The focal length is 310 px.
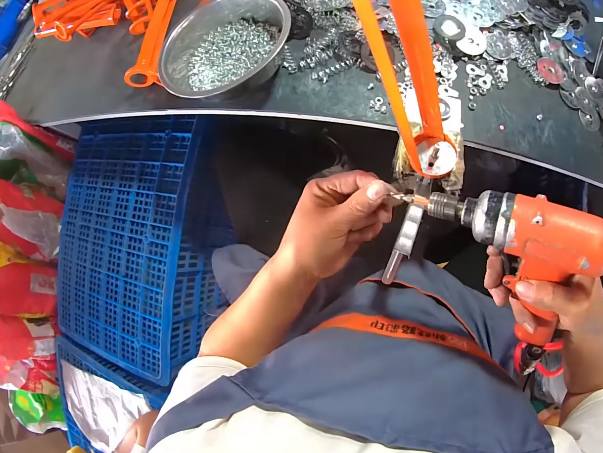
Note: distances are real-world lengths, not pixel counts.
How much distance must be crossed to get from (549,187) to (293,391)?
77.2cm

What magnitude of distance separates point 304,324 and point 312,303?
0.032 metres

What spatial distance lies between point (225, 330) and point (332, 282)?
0.183 meters

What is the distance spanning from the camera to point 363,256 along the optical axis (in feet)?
1.660

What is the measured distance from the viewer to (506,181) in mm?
782

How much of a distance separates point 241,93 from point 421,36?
261 millimetres

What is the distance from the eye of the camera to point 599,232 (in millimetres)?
124

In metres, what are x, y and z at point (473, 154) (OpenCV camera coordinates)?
(0.512, -0.224, 0.820)

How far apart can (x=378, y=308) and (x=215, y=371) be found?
19.9 centimetres

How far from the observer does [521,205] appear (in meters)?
0.161

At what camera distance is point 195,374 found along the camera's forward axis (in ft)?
0.907

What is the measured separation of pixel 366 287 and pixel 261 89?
30.4 centimetres

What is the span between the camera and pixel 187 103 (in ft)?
1.347

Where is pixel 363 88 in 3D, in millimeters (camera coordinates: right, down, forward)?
(76, -181, 373)

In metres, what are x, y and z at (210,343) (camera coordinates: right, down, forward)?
(-0.116, 0.141, 0.354)

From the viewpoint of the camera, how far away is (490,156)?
31.56 inches

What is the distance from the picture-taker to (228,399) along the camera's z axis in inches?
8.41

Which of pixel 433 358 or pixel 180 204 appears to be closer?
pixel 433 358

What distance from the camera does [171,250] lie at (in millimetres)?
612
